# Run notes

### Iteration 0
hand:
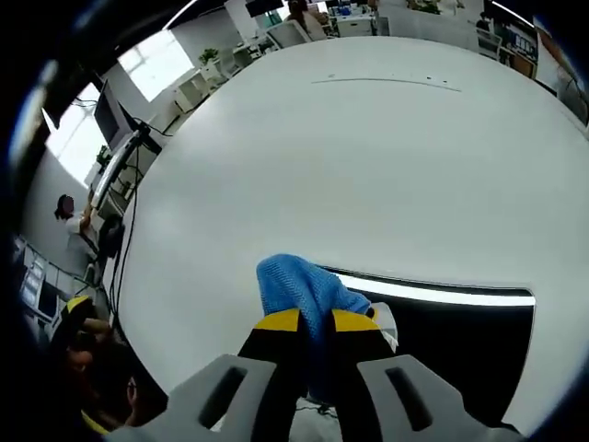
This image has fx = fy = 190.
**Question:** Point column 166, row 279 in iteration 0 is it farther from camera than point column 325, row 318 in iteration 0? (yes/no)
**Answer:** Yes.

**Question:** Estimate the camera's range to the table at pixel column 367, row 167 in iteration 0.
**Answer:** 17.8 centimetres.


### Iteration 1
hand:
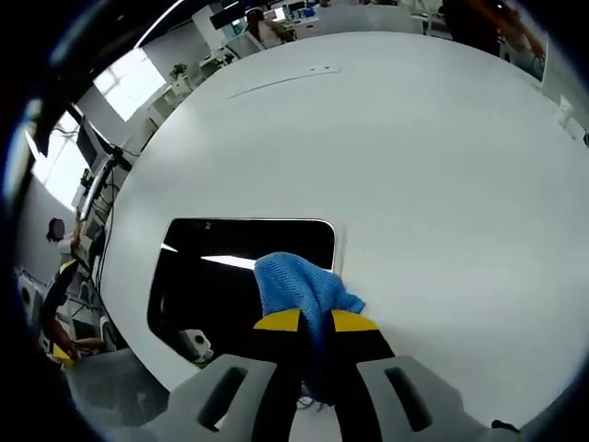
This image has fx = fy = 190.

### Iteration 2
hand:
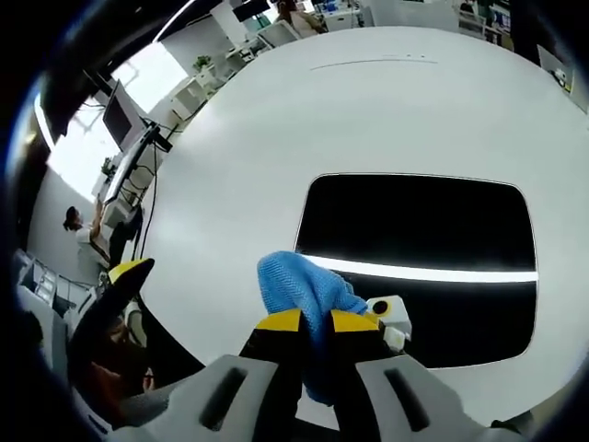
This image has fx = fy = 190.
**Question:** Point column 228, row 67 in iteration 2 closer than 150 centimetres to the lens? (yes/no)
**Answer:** No.

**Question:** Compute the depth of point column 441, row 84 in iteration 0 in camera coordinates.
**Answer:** 22.1 centimetres.

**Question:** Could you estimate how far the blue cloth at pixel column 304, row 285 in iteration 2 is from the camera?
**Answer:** 10.4 centimetres.

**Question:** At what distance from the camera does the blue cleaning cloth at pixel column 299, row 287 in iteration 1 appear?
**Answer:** 10.6 centimetres.

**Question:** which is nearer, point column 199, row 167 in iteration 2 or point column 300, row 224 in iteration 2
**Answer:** Point column 300, row 224 in iteration 2.

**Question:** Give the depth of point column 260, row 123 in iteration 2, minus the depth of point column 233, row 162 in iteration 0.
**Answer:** 4.6 centimetres.

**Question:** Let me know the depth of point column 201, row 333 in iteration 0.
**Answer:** 14.9 centimetres.

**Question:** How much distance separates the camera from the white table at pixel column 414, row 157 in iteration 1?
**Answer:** 16.1 centimetres.

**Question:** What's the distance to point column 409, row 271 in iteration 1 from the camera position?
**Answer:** 12.2 centimetres.

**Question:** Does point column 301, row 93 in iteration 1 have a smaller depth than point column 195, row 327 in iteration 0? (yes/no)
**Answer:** No.

